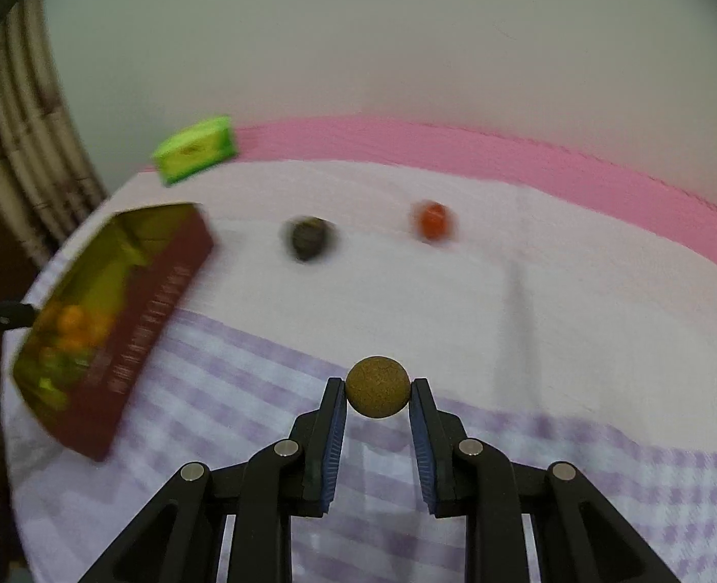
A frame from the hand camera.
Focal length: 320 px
quick q: the surface at (487, 203) under 0.5 m from the cam? Yes
The surface at (421, 156): how much farther than the surface at (327, 398) in m? Number only. 0.252
the surface at (337, 329) further from lens than the surface at (200, 119) No
depth from camera for the surface at (283, 499)
(Unit: m) Number only. 0.061
What is the distance between the camera and the surface at (276, 378) in m? Number only. 0.188
